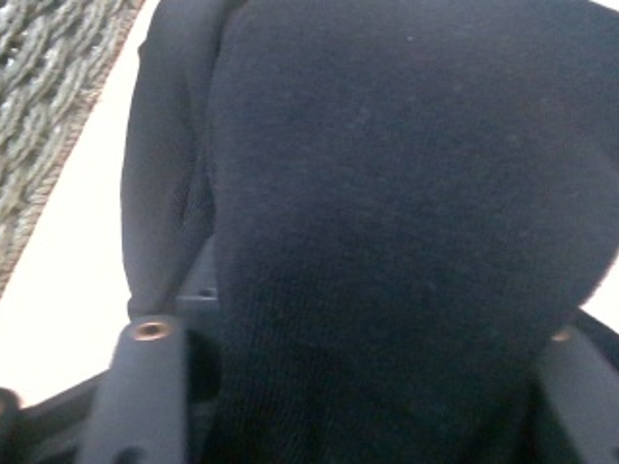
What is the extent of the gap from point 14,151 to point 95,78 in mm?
47

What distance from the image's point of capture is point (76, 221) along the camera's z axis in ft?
0.51

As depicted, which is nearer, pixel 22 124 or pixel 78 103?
pixel 22 124

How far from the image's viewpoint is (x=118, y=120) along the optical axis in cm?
16.7

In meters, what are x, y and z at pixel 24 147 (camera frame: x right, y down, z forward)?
(-0.101, -0.030, 0.142)

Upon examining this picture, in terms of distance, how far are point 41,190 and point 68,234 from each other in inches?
0.81

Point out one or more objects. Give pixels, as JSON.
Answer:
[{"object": "dark knit fabric", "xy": [420, 221]}]

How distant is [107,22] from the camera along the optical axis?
16.6 centimetres

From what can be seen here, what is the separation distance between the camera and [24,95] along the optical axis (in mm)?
139

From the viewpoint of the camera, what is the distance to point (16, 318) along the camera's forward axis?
144 mm

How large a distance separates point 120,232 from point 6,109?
0.179 ft

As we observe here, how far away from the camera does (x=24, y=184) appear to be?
14.6cm

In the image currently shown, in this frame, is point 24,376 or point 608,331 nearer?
point 608,331

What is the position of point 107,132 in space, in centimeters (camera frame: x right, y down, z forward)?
(-8.2, -4.0, 16.6)

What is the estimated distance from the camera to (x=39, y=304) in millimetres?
145

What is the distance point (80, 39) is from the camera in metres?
0.16

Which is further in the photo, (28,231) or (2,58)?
(28,231)
